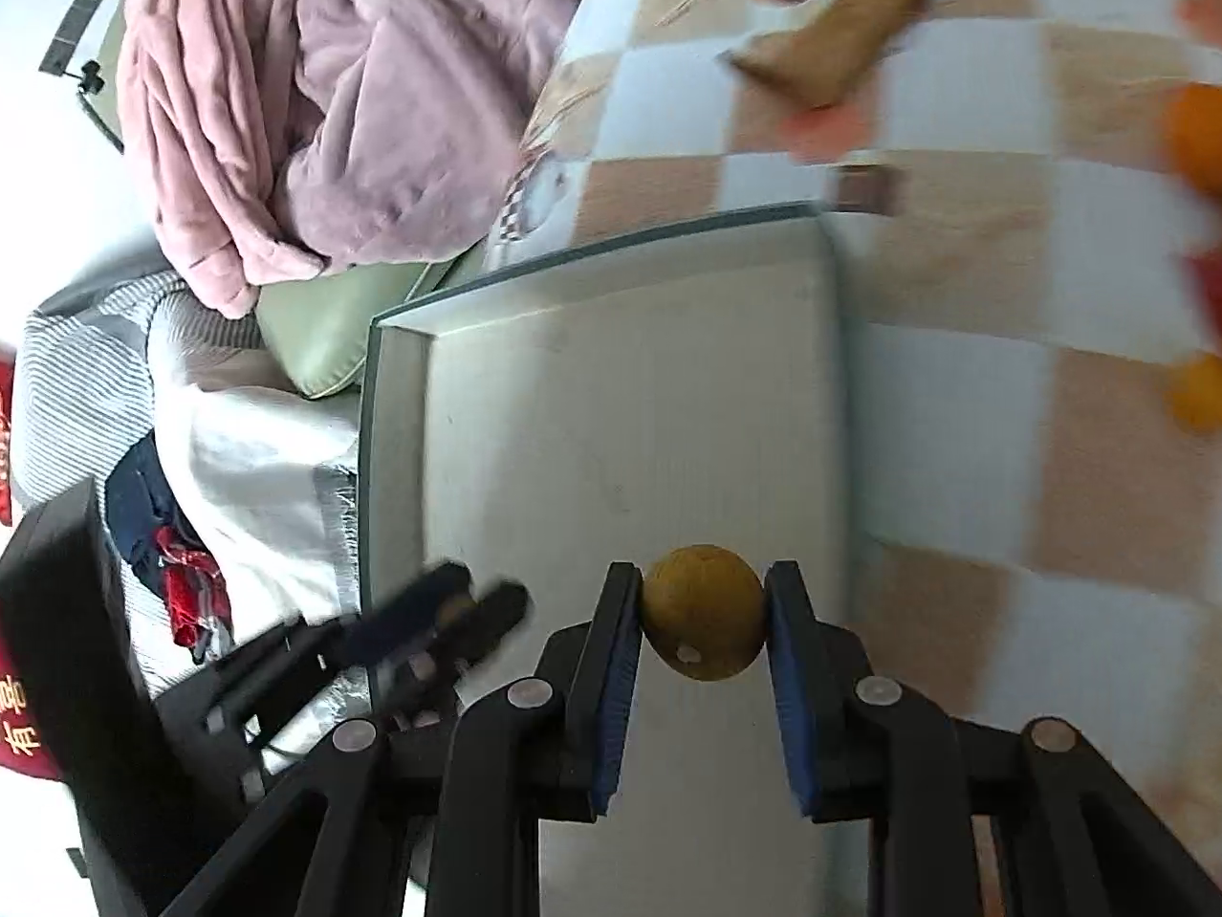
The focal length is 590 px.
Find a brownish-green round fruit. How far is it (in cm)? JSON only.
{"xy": [706, 616], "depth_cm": 10.4}
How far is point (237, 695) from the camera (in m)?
0.128
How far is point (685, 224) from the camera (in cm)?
17.7
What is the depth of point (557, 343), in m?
0.228
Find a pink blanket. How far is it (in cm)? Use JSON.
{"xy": [350, 7], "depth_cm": 39.4}
